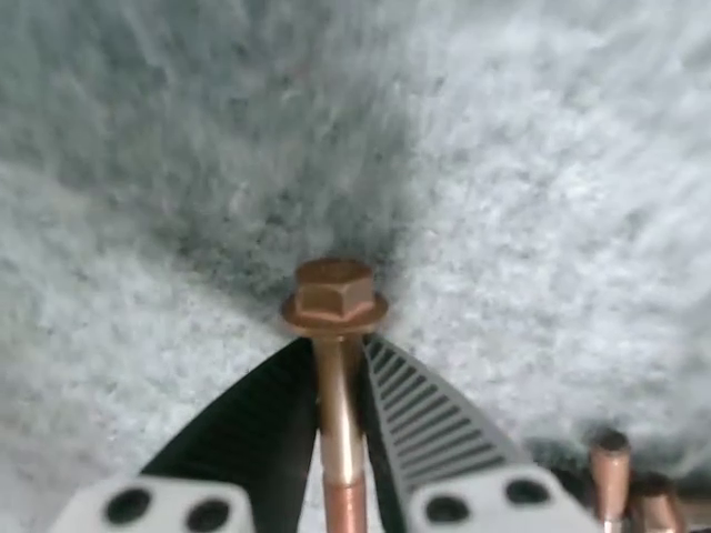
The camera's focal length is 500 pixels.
Estimate the camera's range to the spot at [91, 315]. In cm, please.
11.4 centimeters
I'm trying to tell which is farther from the camera, the spot at [689, 355] or the spot at [576, 21].
The spot at [689, 355]
How far is the spot at [576, 21] to the bolt located at [334, 298]? In cm, please.
5.9 centimeters
Of the spot at [213, 373] and the spot at [598, 188], which is a longer way from the camera?
The spot at [213, 373]
What's the distance from my viewpoint to the bolt located at [334, 298]? In cm, please.
9.7 centimeters
How far is the spot at [447, 369] from me, looking through this camera? In cm, please.
11.1 centimeters
What's the camera's distance to the spot at [368, 279]? In cm, please.
9.7 centimeters
